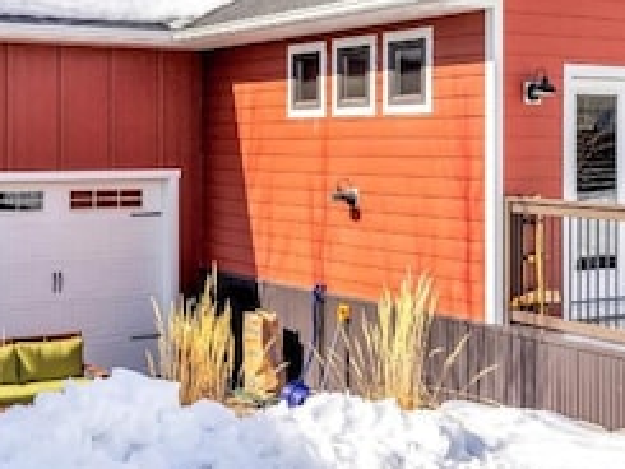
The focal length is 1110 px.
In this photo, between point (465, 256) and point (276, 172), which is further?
point (276, 172)

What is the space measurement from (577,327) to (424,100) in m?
2.09

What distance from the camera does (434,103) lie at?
8327 mm

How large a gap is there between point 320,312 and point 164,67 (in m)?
3.15

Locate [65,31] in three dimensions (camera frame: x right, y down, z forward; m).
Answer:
(-2.21, -1.81, 9.87)

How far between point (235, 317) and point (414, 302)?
10.6ft

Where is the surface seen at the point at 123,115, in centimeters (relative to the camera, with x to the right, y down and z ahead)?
(-183, -116, 1080)

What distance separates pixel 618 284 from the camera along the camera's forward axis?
28.4 ft

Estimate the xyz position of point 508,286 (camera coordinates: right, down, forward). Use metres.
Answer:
(1.40, 0.37, 7.91)

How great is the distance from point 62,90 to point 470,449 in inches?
247

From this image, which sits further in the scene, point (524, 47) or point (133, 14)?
point (133, 14)

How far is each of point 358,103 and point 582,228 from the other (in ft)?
6.94

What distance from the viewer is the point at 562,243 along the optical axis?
8.14m

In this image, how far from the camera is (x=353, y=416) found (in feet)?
18.0

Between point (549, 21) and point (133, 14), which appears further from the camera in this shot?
point (133, 14)

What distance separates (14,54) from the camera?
10.1 metres

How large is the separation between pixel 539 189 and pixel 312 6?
7.92ft

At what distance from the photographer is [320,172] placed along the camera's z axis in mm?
9613

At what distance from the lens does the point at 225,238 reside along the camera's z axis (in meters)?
11.1

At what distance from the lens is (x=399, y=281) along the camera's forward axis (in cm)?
880

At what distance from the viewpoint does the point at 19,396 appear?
333 inches
